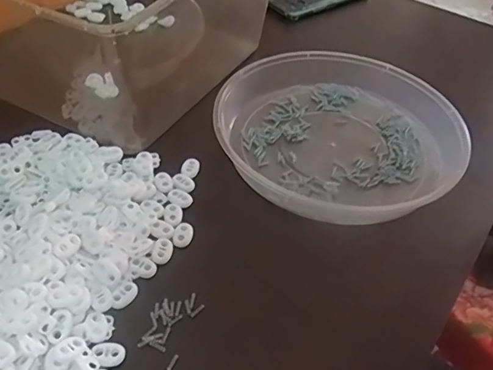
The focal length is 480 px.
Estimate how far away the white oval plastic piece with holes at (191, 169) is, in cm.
44.1
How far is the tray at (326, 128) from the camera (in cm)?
46.8
